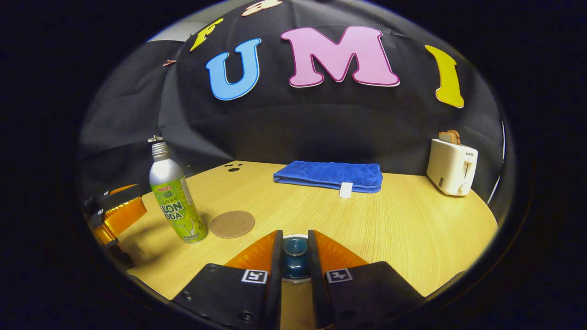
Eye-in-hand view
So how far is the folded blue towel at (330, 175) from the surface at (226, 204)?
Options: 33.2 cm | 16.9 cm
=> 33.2 cm
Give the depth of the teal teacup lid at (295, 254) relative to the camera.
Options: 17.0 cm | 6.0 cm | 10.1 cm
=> 10.1 cm
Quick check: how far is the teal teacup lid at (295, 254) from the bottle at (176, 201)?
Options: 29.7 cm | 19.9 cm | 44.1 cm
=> 19.9 cm
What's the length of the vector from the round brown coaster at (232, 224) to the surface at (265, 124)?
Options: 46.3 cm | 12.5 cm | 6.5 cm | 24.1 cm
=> 46.3 cm
